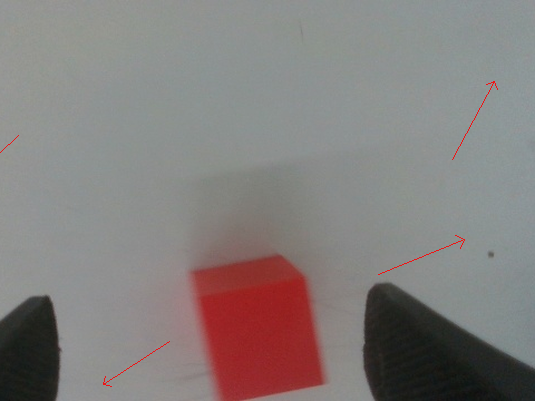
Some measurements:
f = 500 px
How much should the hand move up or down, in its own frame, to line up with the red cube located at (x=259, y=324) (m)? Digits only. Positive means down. 0.050
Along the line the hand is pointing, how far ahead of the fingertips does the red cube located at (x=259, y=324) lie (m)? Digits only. 0.069
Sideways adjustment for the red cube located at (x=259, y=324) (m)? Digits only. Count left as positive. -0.019
